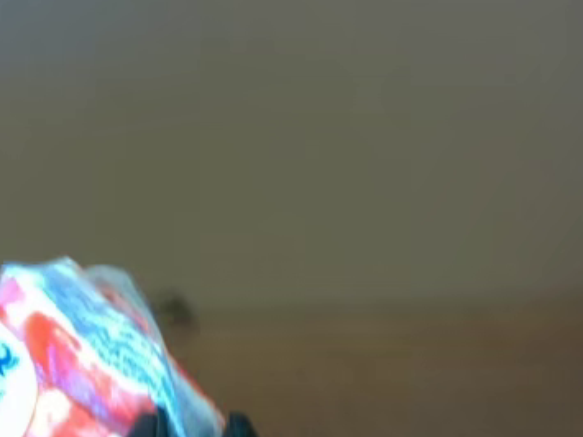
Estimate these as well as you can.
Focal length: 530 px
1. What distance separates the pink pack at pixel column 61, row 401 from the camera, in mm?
It's 92 millimetres away.
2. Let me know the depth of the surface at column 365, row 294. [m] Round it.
The camera is 0.30 metres from the surface at column 365, row 294.
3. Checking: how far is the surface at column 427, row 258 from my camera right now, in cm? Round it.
Somewhere near 30 centimetres.
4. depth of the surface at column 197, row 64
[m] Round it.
The depth is 0.21 metres.
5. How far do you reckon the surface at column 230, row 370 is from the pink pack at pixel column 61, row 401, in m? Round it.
About 0.18 metres apart.
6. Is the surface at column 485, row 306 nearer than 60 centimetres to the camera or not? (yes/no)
Yes.
